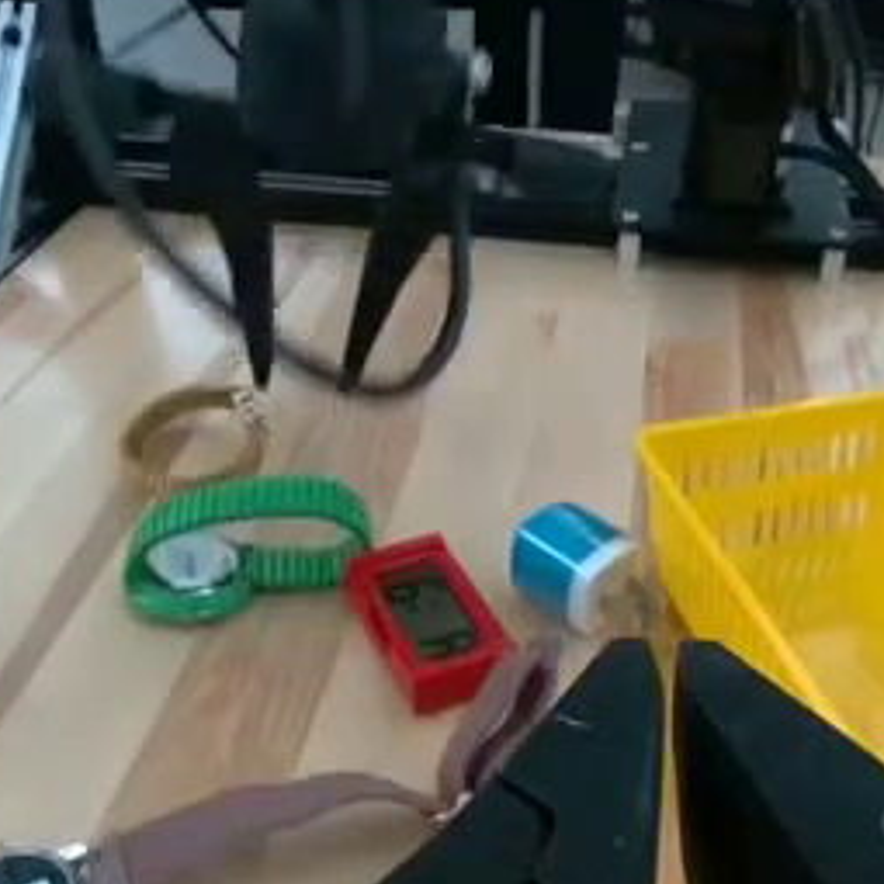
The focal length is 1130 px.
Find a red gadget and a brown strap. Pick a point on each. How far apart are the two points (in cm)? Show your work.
Red gadget: at (414, 598), depth ≈ 36.2 cm
Brown strap: at (154, 442), depth ≈ 44.6 cm
Gap across the image ≈ 12.6 cm
Depth gap = 44.6 - 36.2 = 8.4 cm
Total distance = sqrt(gap across the image^2 + depth gap^2) = sqrt(12.6^2 + 8.4^2) = 15.1 cm
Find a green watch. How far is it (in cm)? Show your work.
Location: (199, 573)
Edges: (125, 576), (365, 509)
Size in pixels = sqrt((365 - 125)^2 + (576 - 509)^2) = 249 px
True size ≈ 8.1 cm
Depth = focal length * true size / size in pixels = 1130 * 8.1 / 249 = 36.8 cm
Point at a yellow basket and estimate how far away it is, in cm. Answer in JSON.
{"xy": [878, 559], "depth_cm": 39.0}
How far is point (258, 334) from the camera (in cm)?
38.8
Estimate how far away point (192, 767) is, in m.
0.317
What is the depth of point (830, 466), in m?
0.382
